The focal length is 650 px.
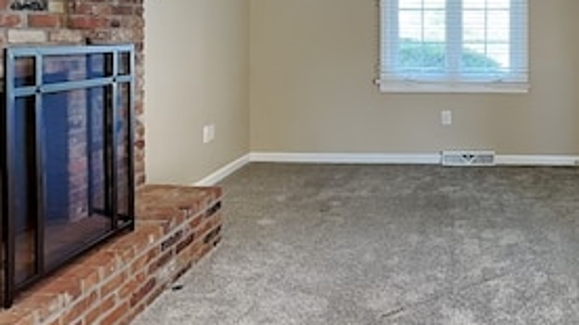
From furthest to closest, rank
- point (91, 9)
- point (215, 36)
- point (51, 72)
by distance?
point (215, 36) > point (91, 9) > point (51, 72)

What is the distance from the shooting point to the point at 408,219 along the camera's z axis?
3.84 m

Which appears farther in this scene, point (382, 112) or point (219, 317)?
point (382, 112)

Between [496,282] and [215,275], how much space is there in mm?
1245

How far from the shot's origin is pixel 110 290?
2.49 metres

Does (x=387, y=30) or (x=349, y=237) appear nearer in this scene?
(x=349, y=237)

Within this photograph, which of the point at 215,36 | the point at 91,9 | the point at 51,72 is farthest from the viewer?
the point at 215,36

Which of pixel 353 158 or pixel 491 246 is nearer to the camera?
pixel 491 246

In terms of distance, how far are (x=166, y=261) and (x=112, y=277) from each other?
45cm

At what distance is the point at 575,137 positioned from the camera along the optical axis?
5.14 m

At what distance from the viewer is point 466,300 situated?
2.63 m

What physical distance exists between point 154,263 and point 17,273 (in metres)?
0.64

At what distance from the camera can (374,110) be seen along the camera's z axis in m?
5.54

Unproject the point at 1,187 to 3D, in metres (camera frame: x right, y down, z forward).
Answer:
(-0.82, 0.07, 2.14)

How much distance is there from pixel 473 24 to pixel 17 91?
3894 mm

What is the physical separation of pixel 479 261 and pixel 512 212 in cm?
92

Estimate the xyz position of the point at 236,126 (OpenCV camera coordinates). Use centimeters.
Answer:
(-40, -30, 547)

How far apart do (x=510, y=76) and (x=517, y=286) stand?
9.46 feet

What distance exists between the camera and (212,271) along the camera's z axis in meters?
3.12

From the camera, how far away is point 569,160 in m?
5.16

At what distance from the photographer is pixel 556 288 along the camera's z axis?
2676mm

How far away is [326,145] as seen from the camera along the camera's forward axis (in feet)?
18.6

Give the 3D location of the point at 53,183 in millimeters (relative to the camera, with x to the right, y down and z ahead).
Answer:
(-812, 66, 2554)
